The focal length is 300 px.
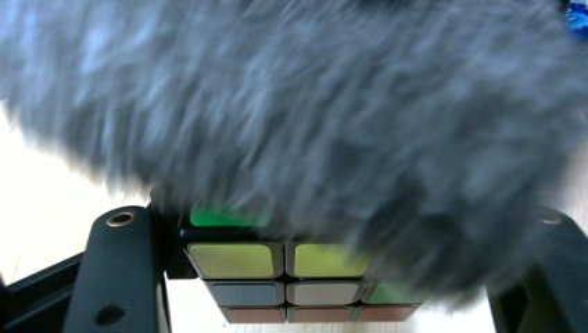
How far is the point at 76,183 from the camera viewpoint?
0.231 meters

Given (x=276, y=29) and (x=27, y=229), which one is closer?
(x=276, y=29)

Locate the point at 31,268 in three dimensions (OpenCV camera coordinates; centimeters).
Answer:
(-17.5, 6.8, 19.8)

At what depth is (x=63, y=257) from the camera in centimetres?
19.9

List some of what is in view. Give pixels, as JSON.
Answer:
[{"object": "cube", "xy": [278, 278]}]

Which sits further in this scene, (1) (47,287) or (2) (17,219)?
(2) (17,219)

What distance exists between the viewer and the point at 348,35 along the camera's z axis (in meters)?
0.069

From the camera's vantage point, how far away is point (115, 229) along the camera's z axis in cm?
7.3

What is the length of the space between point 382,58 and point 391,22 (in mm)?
10

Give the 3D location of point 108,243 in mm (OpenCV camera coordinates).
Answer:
(-42, 17, 67)

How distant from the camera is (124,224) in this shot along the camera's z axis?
0.246 feet

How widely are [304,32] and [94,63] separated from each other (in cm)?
4.7

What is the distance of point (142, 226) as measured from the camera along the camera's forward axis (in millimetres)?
73

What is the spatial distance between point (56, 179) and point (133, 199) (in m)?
0.080

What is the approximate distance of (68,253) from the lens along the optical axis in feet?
0.655

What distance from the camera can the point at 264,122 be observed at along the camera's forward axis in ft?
0.187

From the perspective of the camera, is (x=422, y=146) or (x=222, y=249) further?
(x=222, y=249)

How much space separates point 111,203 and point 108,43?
183 millimetres
